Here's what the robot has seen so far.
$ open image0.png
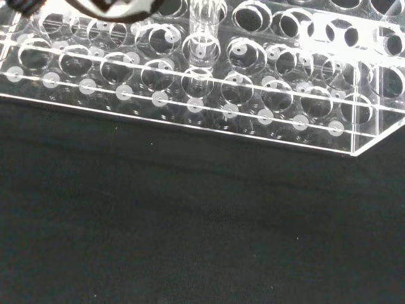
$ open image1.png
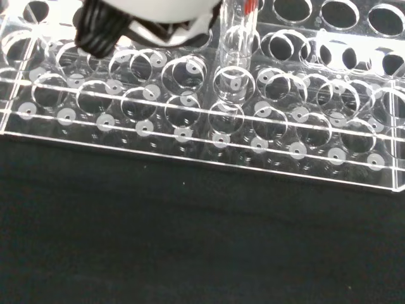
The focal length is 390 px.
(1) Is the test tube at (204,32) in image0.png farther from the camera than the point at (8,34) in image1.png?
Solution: No.
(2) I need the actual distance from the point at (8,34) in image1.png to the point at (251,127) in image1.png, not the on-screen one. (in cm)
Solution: About 16.9 centimetres.
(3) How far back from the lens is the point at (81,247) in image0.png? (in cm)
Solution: About 23.2 centimetres.
